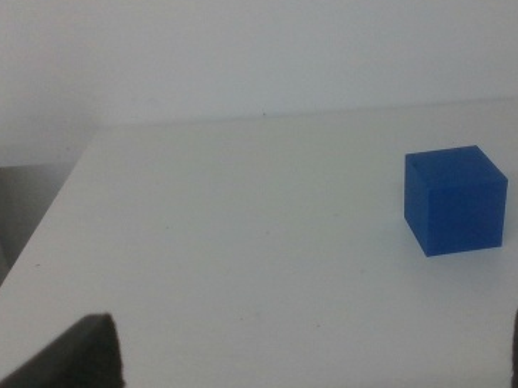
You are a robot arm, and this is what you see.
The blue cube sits 11.4 inches from the gripper's fingertips.
